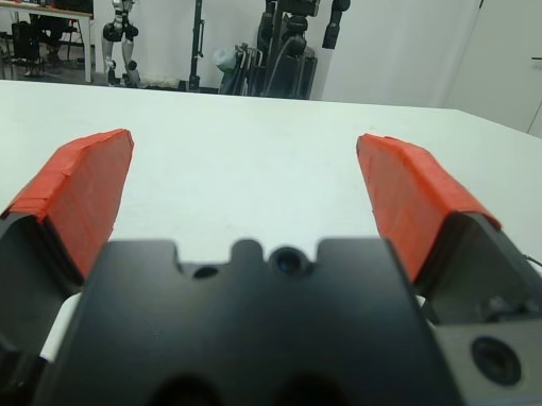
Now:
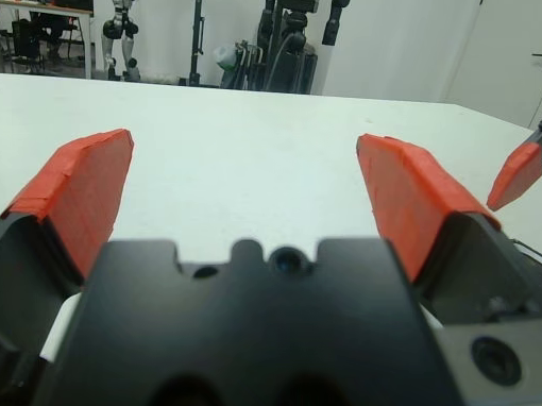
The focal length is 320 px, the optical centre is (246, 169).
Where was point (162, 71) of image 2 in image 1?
[161, 74]
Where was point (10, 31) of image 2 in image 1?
[9, 33]
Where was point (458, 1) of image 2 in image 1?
[458, 5]
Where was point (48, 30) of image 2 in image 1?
[47, 32]
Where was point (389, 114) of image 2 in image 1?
[392, 120]
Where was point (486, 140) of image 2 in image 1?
[489, 147]
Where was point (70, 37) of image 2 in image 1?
[70, 39]
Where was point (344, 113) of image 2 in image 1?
[347, 119]
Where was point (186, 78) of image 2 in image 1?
[186, 80]
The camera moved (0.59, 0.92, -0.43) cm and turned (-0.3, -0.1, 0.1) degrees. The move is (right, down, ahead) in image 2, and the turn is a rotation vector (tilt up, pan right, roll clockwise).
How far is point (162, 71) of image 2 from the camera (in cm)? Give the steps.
Match in image 1: (161, 74)
Lens distortion: small
Without the rotation = (161, 74) rotated by (0.3, 0.1, -0.1) degrees = (161, 72)
Disparity in x = 161 - 162 = -1 px, too small to triangulate
Estimated depth ≈ 310.6 cm
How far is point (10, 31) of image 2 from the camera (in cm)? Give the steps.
Match in image 1: (9, 33)
Lens distortion: small
Without the rotation = (9, 33) rotated by (0.3, 0.1, -0.1) degrees = (9, 32)
Disparity in x = 9 - 10 = -1 px, too small to triangulate
Estimated depth ≈ 319.0 cm
